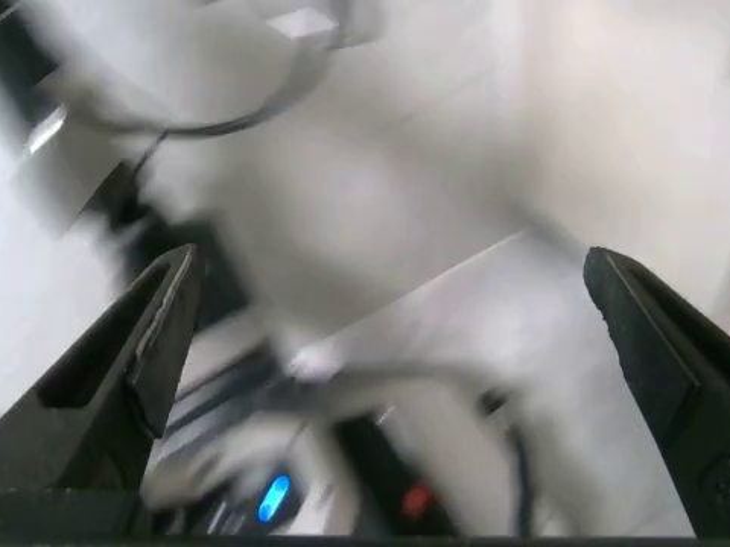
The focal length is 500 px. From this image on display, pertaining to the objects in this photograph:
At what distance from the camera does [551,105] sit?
26.64 inches

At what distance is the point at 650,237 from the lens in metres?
0.618

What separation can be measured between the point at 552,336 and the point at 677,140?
449mm

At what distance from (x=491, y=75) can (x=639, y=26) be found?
29.7cm

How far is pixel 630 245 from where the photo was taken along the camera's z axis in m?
0.668

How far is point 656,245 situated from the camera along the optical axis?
617mm

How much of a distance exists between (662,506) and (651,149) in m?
0.484

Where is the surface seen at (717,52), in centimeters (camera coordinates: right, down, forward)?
(29.6, -18.6, 41.6)

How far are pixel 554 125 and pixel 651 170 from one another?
17.4cm

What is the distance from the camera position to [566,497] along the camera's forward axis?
71.8 cm

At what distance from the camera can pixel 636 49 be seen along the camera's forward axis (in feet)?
1.619

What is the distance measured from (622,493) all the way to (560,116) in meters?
0.537

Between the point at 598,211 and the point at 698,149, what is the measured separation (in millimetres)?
219

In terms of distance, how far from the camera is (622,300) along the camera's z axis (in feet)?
0.375

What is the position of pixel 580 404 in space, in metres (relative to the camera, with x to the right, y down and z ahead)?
(0.345, 0.211, 0.795)

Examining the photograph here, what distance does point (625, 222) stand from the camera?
650mm

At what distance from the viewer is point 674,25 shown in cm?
44.1

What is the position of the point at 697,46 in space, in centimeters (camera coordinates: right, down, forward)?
(28.9, -19.8, 43.0)

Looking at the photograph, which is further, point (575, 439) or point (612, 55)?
point (575, 439)
